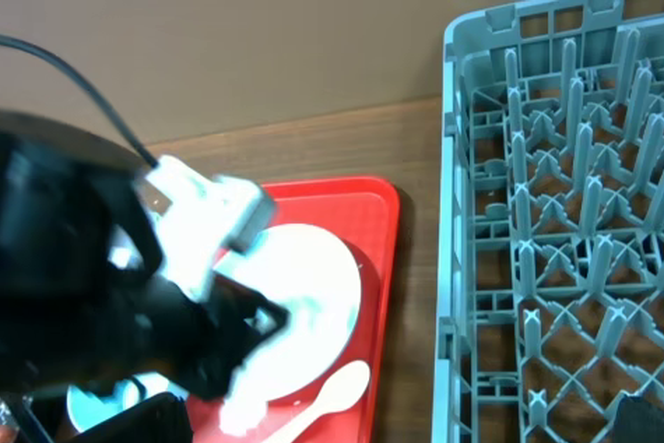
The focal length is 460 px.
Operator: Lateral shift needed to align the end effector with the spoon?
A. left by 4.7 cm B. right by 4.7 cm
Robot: A
